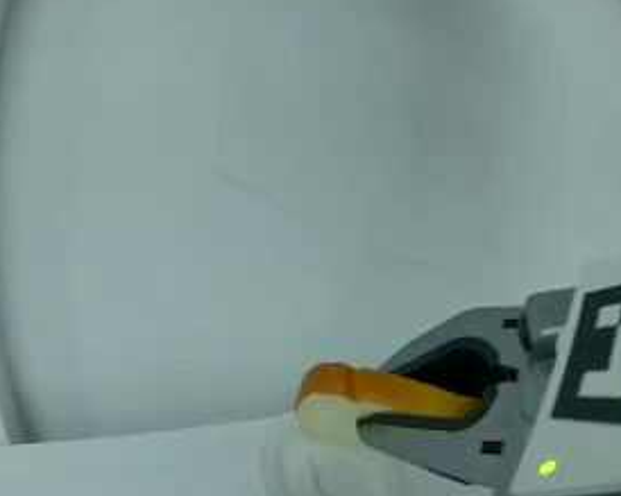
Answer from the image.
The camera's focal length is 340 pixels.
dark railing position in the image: Not in the image
